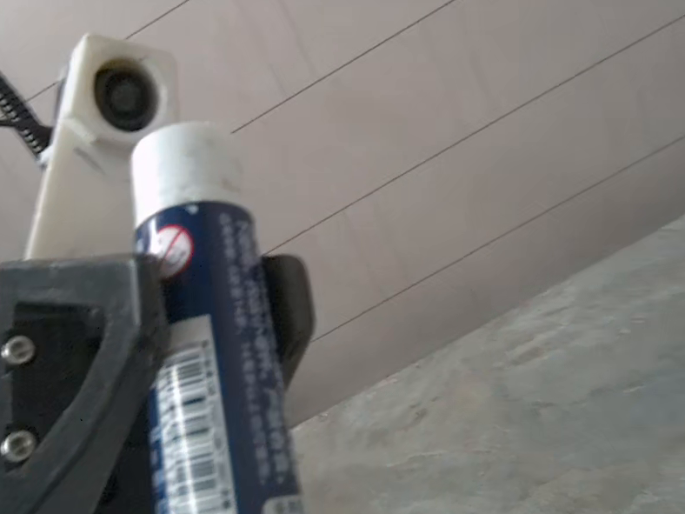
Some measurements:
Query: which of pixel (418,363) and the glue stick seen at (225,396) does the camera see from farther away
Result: Pixel (418,363).
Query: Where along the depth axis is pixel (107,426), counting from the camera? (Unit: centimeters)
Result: 11.0 cm.
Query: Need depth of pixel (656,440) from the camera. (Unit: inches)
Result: 19.0 in.
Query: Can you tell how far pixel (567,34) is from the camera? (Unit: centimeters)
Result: 65.9 cm.
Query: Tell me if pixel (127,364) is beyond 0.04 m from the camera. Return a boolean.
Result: True
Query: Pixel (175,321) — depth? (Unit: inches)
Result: 4.1 in.
